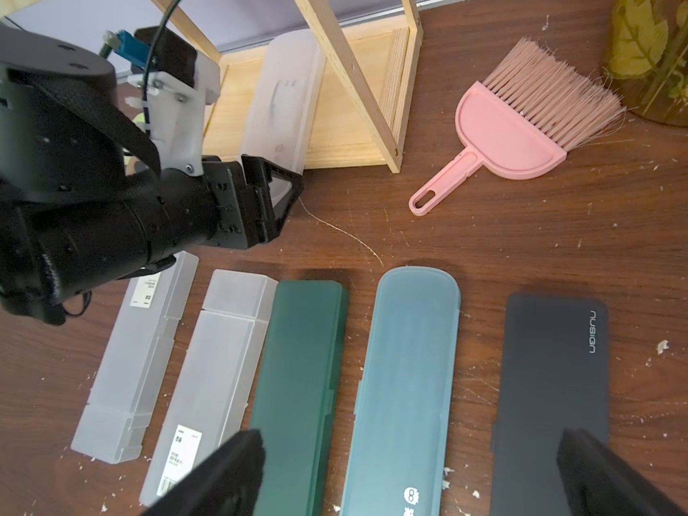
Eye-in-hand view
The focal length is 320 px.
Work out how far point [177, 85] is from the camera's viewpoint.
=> approx. 0.263 meters
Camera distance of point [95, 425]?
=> approx. 0.392 meters
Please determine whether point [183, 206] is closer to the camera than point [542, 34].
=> yes
